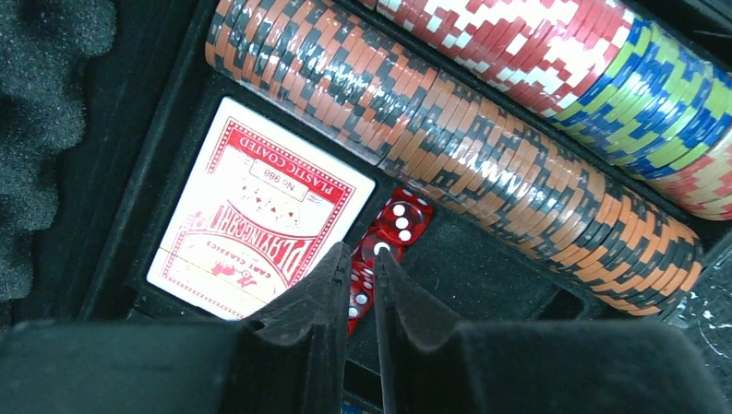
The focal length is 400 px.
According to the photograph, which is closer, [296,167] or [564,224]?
[564,224]

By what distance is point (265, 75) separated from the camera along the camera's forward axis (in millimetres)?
124

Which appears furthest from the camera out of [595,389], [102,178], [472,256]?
[472,256]

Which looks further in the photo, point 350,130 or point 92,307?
point 92,307

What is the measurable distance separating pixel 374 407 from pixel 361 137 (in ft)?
0.425

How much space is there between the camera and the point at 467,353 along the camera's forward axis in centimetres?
3.2

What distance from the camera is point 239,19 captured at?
0.382ft

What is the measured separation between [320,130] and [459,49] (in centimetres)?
5.1

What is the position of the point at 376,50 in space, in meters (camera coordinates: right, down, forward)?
(0.003, -0.048, 0.121)

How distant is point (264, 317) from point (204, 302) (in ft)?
0.360

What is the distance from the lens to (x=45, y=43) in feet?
0.370

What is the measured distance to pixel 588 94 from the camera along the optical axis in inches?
4.61

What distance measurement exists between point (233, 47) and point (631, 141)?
0.126 meters

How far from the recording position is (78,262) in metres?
0.156

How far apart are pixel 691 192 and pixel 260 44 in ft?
0.475

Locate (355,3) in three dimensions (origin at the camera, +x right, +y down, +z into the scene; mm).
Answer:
(-3, -66, 128)

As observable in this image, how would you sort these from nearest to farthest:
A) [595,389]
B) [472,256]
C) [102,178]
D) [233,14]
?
[595,389] < [233,14] < [102,178] < [472,256]

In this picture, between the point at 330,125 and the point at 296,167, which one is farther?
the point at 296,167

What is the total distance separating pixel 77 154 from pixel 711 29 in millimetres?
212

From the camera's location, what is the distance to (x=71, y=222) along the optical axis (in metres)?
0.149

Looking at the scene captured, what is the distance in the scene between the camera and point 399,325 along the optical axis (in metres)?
0.074

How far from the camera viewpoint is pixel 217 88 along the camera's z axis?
0.472 ft

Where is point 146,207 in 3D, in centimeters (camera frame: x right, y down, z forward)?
(-8.5, 0.0, 15.4)
